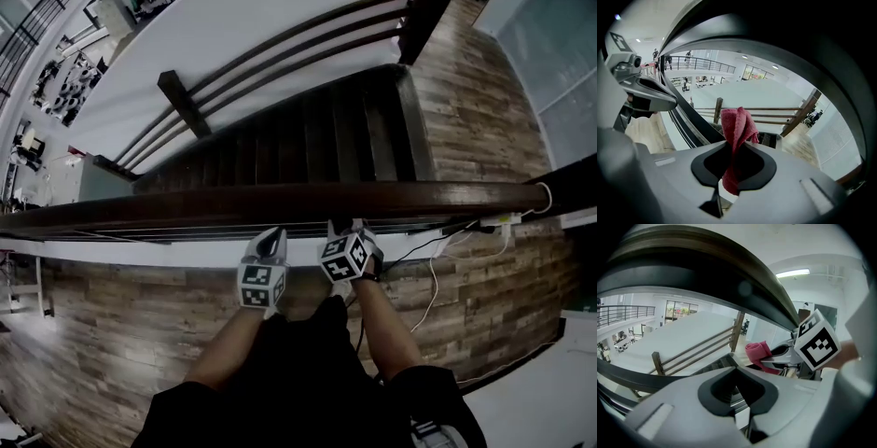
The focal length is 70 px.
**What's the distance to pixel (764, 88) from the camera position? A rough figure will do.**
121 centimeters

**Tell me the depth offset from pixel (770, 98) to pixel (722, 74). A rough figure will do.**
441 centimeters

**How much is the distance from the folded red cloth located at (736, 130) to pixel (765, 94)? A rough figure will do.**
132 centimeters

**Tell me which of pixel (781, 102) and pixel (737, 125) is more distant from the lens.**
pixel (781, 102)

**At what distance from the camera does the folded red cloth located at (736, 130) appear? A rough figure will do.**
10 centimeters

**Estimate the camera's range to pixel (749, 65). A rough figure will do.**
607 centimeters

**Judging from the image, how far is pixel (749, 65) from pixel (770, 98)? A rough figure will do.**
656 centimeters

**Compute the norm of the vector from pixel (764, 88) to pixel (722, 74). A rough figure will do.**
558 centimeters

